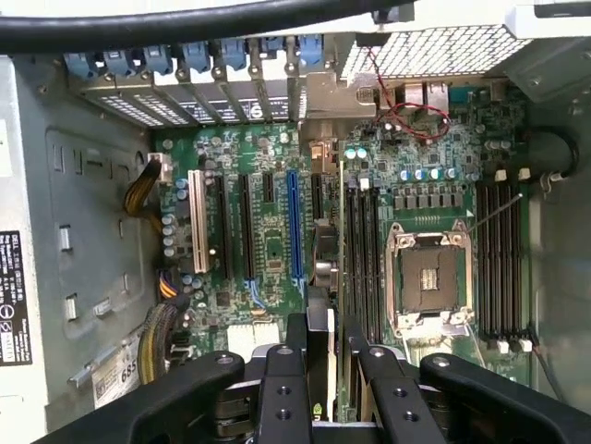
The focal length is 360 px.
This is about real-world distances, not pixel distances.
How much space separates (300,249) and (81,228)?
6.57 inches

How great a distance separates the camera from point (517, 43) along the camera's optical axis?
0.22 meters

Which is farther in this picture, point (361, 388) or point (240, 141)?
point (240, 141)

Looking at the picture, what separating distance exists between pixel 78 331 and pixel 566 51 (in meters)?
0.32

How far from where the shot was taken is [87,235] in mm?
217

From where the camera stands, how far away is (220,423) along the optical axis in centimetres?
9.6

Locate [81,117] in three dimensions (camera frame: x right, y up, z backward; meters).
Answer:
(-0.127, 0.065, -0.214)

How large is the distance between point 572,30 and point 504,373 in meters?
0.28

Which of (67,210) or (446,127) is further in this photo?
(446,127)

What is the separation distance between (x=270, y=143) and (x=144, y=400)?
10.13 inches

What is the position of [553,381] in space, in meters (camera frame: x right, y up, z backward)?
(0.215, -0.129, -0.298)

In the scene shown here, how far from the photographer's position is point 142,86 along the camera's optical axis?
20.2 cm

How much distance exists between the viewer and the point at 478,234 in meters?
0.32

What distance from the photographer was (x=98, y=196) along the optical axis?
0.758 feet

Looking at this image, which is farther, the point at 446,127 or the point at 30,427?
the point at 446,127

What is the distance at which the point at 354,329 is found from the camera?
132 millimetres

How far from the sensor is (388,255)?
12.46 inches
